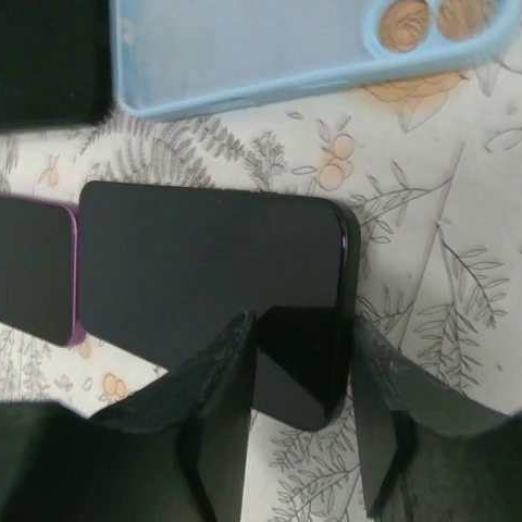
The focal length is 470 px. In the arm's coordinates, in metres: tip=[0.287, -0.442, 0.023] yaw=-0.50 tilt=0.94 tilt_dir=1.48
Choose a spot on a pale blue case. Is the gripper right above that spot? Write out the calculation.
Pale blue case: pixel (213, 54)
Where the gripper would land: (311, 323)
Gap right in the picture ~ -0.045 m
Gap up in the picture ~ 0.096 m
Picture right, in the arm's axes = (cos(yaw), sin(yaw)) = (cos(-0.50), sin(-0.50)) = (0.878, -0.479)
Picture up, in the arm's axes = (-sin(yaw), cos(yaw)) = (0.479, 0.878)
Move = gap right * picture right + gap up * picture up = -0.045 * (0.878, -0.479) + 0.096 * (0.479, 0.878) = (0.006, 0.106) m
New position = tip + move = (0.287, -0.442) + (0.006, 0.106) = (0.293, -0.336) m
Length of the move = sqrt(0.006**2 + 0.106**2) = 0.106 m
Lined up (within 0.02 m)? 0.106 >= 0.02, so no
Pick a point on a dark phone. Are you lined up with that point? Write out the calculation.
Dark phone: pixel (1, 236)
Where the gripper would land: (311, 323)
Gap right in the picture ~ -0.194 m
Gap up in the picture ~ 0.031 m
Picture right, in the arm's axes = (cos(yaw), sin(yaw)) = (cos(-0.50), sin(-0.50)) = (0.878, -0.479)
Picture up, in the arm's axes = (-sin(yaw), cos(yaw)) = (0.479, 0.878)
Move = gap right * picture right + gap up * picture up = -0.194 * (0.878, -0.479) + 0.031 * (0.479, 0.878) = (-0.155, 0.120) m
New position = tip + move = (0.287, -0.442) + (-0.155, 0.120) = (0.132, -0.322) m
Length of the move = sqrt((-0.155)**2 + 0.120**2) = 0.196 m
Lined up (within 0.02 m)? 0.196 >= 0.02, so no
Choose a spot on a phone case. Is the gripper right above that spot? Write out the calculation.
Phone case: pixel (21, 49)
Where the gripper would land: (311, 323)
Gap right in the picture ~ -0.169 m
Gap up in the picture ~ 0.124 m
Picture right, in the arm's axes = (cos(yaw), sin(yaw)) = (cos(-0.50), sin(-0.50)) = (0.878, -0.479)
Picture up, in the arm's axes = (-sin(yaw), cos(yaw)) = (0.479, 0.878)
Move = gap right * picture right + gap up * picture up = -0.169 * (0.878, -0.479) + 0.124 * (0.479, 0.878) = (-0.089, 0.190) m
New position = tip + move = (0.287, -0.442) + (-0.089, 0.190) = (0.198, -0.252) m
Length of the move = sqrt((-0.089)**2 + 0.190**2) = 0.210 m
Lined up (within 0.02 m)? 0.210 >= 0.02, so no
